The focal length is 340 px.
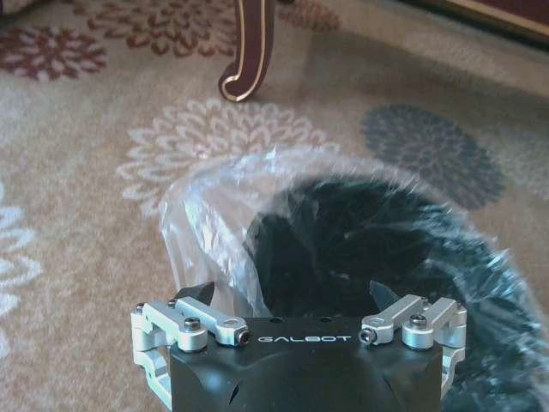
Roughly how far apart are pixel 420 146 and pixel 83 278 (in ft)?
2.582

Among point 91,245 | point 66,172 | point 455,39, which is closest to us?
point 91,245

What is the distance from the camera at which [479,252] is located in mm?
276

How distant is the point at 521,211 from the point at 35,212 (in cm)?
97.0

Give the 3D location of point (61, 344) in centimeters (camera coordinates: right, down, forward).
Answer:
(-25.3, 15.8, 39.5)

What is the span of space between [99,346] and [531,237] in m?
0.842

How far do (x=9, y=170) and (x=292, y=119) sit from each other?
549 millimetres

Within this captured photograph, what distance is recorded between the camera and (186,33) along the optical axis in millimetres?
937

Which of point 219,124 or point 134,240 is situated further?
point 219,124

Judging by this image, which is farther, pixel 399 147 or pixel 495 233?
pixel 399 147

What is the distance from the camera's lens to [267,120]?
0.766 m

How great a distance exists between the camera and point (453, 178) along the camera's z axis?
2.629 ft

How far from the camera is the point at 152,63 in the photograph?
0.804 m

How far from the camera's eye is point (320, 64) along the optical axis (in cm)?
100.4

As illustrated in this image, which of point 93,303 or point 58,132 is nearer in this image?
point 93,303

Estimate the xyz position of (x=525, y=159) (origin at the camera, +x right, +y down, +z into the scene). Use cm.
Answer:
(70.1, -14.5, 94.2)

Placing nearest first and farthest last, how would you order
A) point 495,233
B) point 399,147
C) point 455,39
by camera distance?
point 495,233, point 399,147, point 455,39

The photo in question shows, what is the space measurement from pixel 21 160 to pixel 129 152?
0.542 feet

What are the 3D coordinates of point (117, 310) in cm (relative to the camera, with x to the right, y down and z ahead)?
(-20.4, 12.9, 43.5)

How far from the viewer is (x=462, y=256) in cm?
28.0

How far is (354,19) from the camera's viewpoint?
1.328m

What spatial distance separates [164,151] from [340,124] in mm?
426

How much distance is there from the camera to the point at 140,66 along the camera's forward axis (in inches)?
30.92
